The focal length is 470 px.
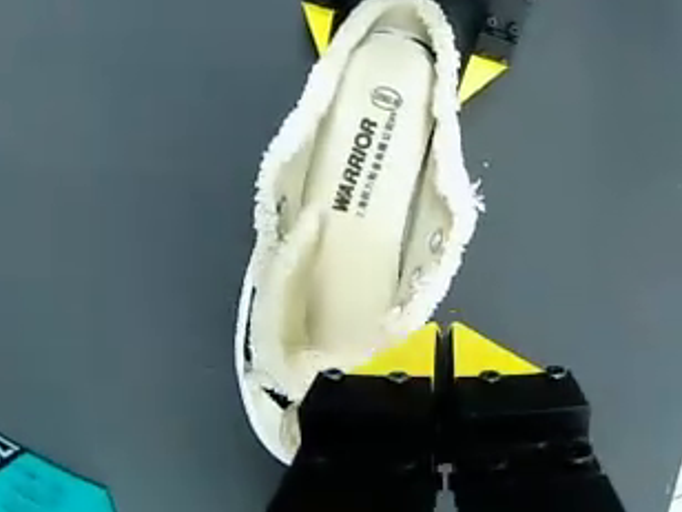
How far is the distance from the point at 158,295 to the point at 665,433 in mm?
368

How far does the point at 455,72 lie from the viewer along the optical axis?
0.206 metres

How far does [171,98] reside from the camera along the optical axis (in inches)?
10.67

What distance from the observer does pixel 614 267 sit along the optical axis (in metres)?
0.260

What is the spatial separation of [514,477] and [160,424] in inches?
11.61

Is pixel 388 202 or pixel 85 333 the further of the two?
pixel 85 333

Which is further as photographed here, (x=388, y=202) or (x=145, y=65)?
(x=145, y=65)

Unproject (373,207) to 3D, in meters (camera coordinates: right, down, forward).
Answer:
(0.017, -0.025, 0.242)

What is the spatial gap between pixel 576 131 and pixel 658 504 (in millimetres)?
315

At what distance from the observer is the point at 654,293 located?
0.261m

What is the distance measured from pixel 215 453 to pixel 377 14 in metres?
0.293

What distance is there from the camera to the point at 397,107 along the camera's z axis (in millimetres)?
232

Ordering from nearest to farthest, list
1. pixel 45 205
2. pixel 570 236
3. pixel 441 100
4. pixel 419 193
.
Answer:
1. pixel 441 100
2. pixel 419 193
3. pixel 570 236
4. pixel 45 205

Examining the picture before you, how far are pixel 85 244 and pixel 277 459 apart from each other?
0.618 feet

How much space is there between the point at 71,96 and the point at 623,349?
41.2 centimetres

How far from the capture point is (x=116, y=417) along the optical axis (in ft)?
1.001

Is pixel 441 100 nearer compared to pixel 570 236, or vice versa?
pixel 441 100

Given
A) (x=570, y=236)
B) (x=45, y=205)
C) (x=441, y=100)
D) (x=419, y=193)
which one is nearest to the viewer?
(x=441, y=100)

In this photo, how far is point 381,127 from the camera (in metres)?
0.235

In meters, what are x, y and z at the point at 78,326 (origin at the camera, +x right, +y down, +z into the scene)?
(-0.191, 0.059, 0.298)

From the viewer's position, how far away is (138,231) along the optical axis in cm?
28.4

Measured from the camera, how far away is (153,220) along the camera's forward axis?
28.2 cm

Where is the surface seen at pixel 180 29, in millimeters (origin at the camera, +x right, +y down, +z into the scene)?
(-110, -136, 265)
